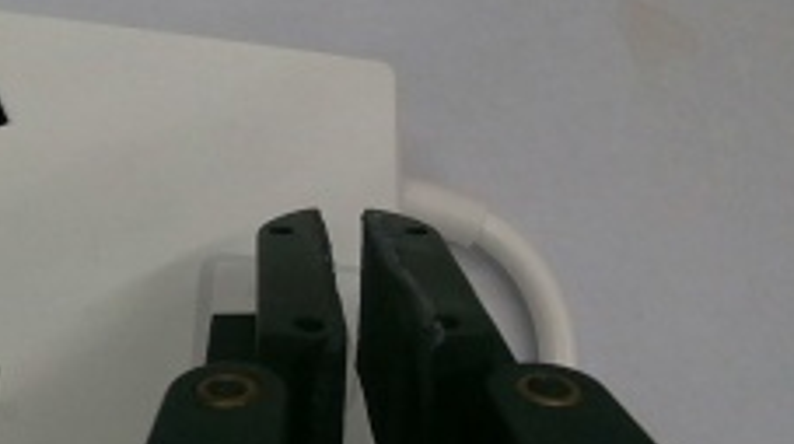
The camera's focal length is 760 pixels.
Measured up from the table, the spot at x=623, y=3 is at 0.000 m.
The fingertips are 0.036 m off the table.
